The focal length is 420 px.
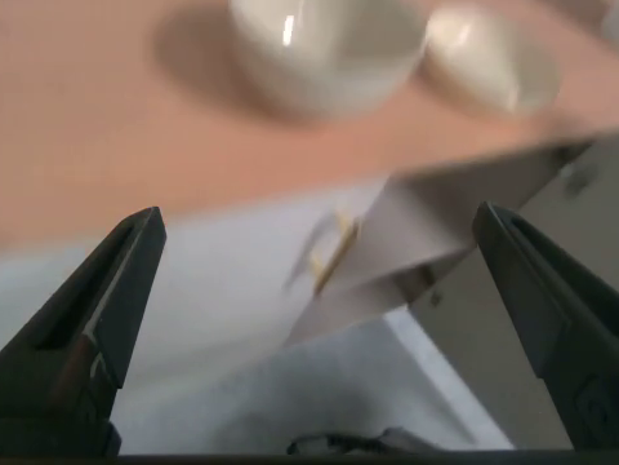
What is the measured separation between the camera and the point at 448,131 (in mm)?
338

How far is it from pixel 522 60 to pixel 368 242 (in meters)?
0.365

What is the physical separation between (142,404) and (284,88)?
0.633m

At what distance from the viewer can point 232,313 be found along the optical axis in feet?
1.580

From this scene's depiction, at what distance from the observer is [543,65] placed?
431mm

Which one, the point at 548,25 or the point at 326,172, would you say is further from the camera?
the point at 548,25

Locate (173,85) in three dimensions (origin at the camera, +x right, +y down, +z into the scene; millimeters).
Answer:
(-92, -98, 278)

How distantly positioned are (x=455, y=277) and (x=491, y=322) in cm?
10.7

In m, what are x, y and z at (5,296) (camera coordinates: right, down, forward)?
(-0.178, 0.037, 0.235)

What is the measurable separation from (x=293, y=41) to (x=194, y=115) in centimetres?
12.6

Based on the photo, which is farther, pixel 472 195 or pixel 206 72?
pixel 472 195

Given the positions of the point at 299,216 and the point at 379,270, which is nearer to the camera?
the point at 299,216

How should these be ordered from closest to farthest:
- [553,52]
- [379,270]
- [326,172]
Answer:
[326,172]
[553,52]
[379,270]

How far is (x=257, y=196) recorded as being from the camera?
24.3 cm

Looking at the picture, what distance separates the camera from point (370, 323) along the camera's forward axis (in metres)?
1.096

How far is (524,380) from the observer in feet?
2.665

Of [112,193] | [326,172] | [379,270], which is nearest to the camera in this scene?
[112,193]

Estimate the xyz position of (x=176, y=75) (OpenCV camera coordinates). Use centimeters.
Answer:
(-9.2, -10.8, 28.5)

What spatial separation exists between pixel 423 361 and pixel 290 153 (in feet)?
3.101

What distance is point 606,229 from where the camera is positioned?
1.984ft

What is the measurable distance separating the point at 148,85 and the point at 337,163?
0.134 m

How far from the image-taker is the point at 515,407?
0.854 m

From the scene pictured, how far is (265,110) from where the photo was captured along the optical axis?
0.949 ft
